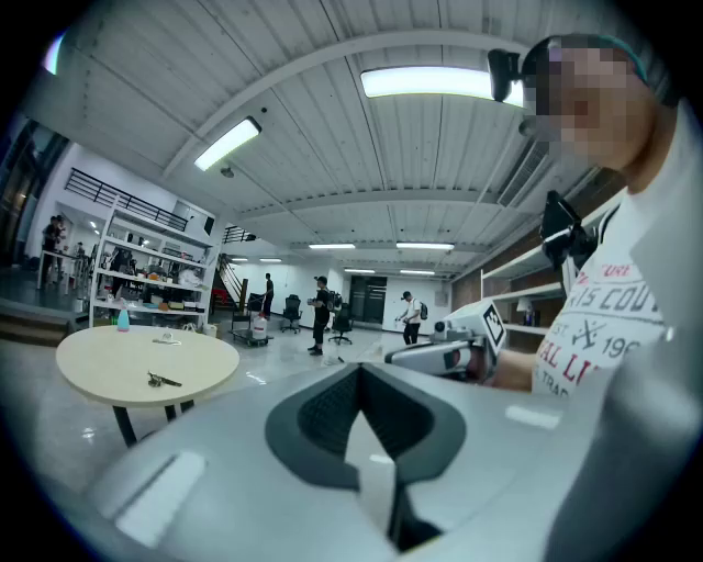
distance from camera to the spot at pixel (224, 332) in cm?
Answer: 321
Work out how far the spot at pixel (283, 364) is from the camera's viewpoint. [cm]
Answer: 247
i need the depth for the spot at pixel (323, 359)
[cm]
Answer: 303
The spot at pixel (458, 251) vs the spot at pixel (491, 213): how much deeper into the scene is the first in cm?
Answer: 155
